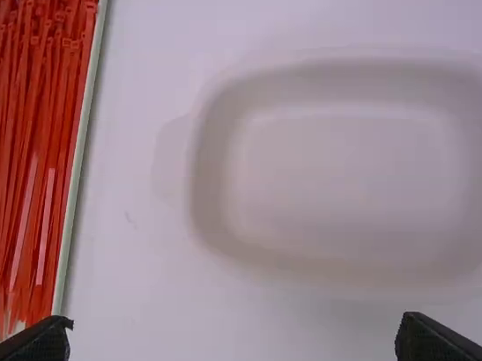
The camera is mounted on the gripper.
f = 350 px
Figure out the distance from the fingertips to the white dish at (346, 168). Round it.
17 centimetres from the fingertips.
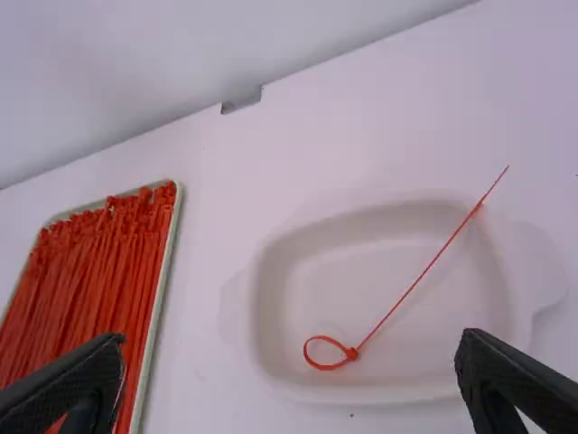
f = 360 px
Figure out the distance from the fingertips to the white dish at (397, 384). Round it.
17 centimetres from the fingertips.
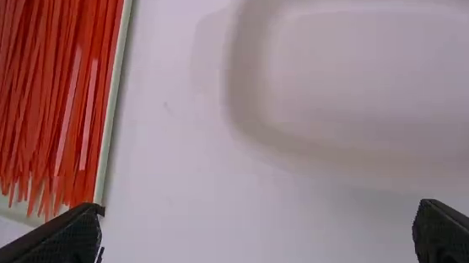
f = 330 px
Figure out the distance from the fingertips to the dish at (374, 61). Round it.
17 centimetres from the fingertips.
